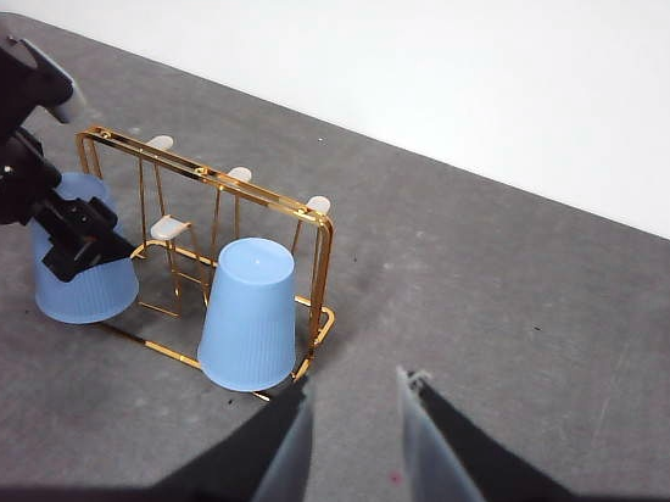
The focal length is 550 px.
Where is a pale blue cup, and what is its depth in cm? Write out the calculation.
Location: (247, 344)
Edge pixels: (246, 239), (246, 390)
Apparent span = 390 − 239 = 151 px
Real span ≈ 12.2 cm
Depth = focal length × real span / apparent span = 550 × 12.2 / 151 = 44.4 cm
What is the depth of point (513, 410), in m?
0.532
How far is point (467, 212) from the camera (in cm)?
75.4
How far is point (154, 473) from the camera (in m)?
0.426
